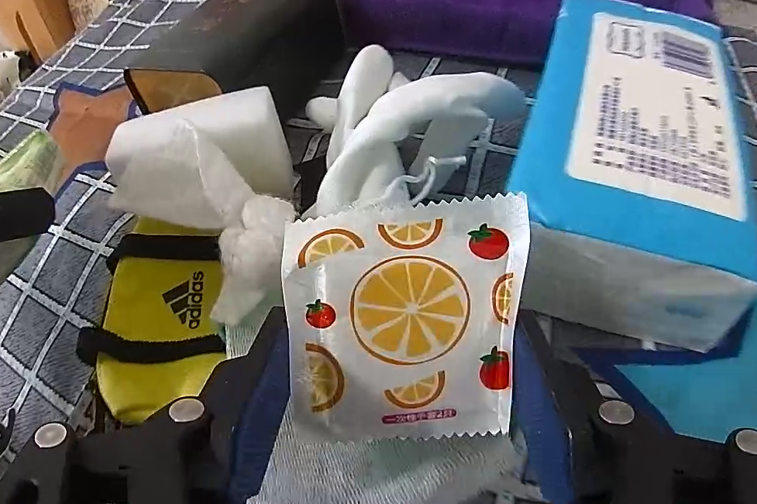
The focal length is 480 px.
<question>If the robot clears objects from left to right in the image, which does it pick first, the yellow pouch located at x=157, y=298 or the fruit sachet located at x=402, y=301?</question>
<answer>The yellow pouch</answer>
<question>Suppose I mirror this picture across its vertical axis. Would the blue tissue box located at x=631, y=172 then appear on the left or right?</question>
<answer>Left</answer>
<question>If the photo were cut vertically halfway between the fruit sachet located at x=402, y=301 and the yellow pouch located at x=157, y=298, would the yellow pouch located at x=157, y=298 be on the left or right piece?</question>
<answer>Left</answer>
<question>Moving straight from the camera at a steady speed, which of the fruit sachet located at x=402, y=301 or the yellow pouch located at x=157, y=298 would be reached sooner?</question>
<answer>The fruit sachet</answer>
